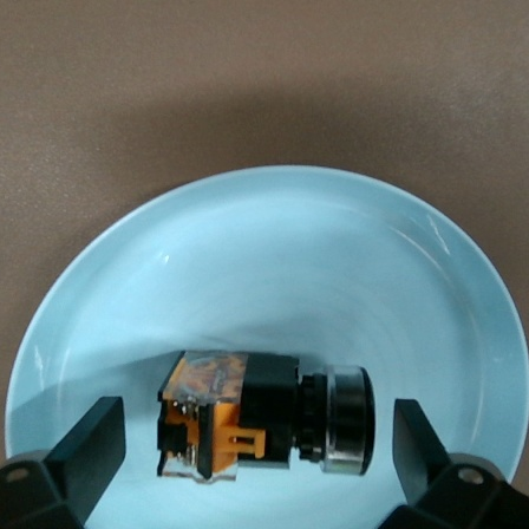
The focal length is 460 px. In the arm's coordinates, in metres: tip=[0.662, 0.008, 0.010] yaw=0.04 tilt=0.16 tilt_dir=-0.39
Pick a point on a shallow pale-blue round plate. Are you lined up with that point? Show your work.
Shallow pale-blue round plate: pixel (260, 234)
Spot straight below the gripper: (258, 423)
Gap right in the image ≈ 0.004 m
Gap up in the image ≈ 0.068 m
Image right, in the arm's axes = (cos(yaw), sin(yaw)) = (cos(0.04), sin(0.04)) = (0.999, 0.040)
Image up, in the arm's axes = (-sin(yaw), cos(yaw)) = (-0.040, 0.999)
Move = gap right · image right + gap up · image up = 0.004 · (0.999, 0.040) + 0.068 · (-0.040, 0.999) = (0.001, 0.068) m
Goal = tip + move = (0.662, 0.008) + (0.001, 0.068) = (0.663, 0.076) m
Length of the move = √(0.001² + 0.068²) = 0.068 m
Lined up (within 0.02 m)? 0.068 ≥ 0.02, so no
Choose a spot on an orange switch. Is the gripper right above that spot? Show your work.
Orange switch: pixel (260, 417)
Spot straight below the gripper: (258, 423)
Gap right in the image ≈ 0.000 m
Gap up in the image ≈ 0.015 m
Image right, in the arm's axes = (cos(yaw), sin(yaw)) = (cos(0.04), sin(0.04)) = (0.999, 0.040)
Image up, in the arm's axes = (-sin(yaw), cos(yaw)) = (-0.040, 0.999)
Move = gap right · image right + gap up · image up = 0.000 · (0.999, 0.040) + 0.015 · (-0.040, 0.999) = (-0.001, 0.015) m
Goal = tip + move = (0.662, 0.008) + (-0.001, 0.015) = (0.661, 0.023) m
Length of the move = √((-0.001)² + 0.015²) = 0.015 m
Lined up (within 0.02 m)? 0.015 < 0.02, so yes
